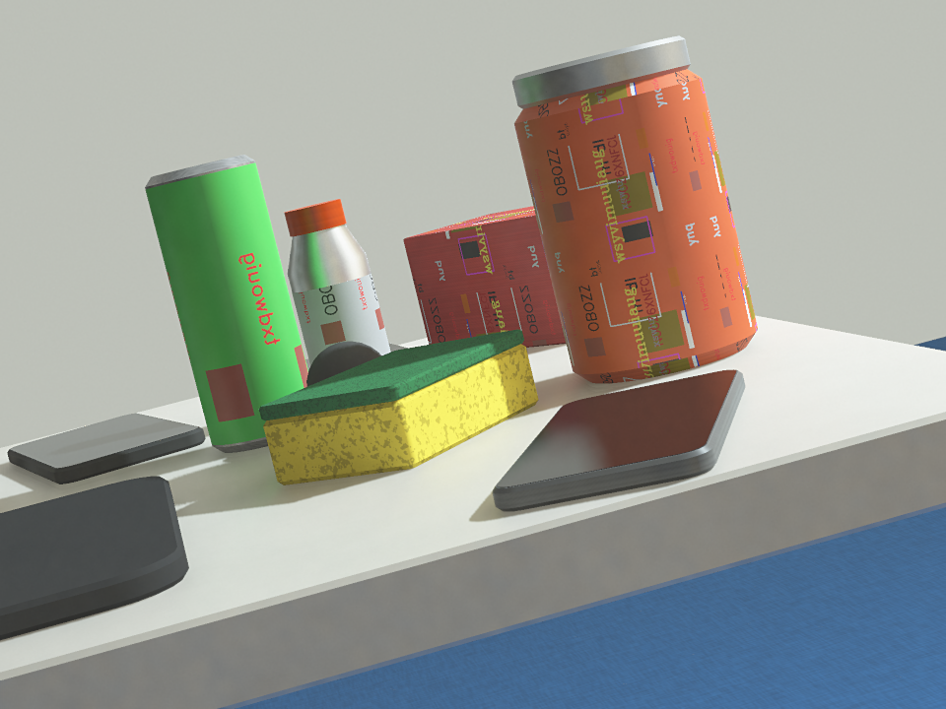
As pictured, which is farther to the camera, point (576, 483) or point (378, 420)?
point (378, 420)

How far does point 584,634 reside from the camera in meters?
3.537

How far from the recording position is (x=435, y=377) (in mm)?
769

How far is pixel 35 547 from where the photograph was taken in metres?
0.717

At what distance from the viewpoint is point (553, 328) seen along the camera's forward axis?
3.344ft

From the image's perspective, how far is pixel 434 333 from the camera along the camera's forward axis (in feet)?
3.588

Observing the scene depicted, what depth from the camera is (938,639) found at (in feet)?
9.946

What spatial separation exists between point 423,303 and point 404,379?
34.1cm

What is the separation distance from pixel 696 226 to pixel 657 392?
0.367 ft

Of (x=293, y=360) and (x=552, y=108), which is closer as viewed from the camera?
(x=552, y=108)

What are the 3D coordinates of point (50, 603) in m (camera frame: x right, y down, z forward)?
(-0.134, 0.079, 0.619)

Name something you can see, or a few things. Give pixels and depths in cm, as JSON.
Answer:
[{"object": "can", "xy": [229, 294], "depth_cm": 89.3}, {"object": "jar", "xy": [634, 213], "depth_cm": 81.7}]

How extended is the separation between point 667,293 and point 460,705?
2.548 metres

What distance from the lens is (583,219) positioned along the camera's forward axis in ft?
2.703

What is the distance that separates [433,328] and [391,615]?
51.1 centimetres

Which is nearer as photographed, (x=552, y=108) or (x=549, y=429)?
(x=549, y=429)

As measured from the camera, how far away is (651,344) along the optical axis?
0.824 meters

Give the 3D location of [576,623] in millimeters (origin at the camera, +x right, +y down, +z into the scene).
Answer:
(194, 502, 3622)
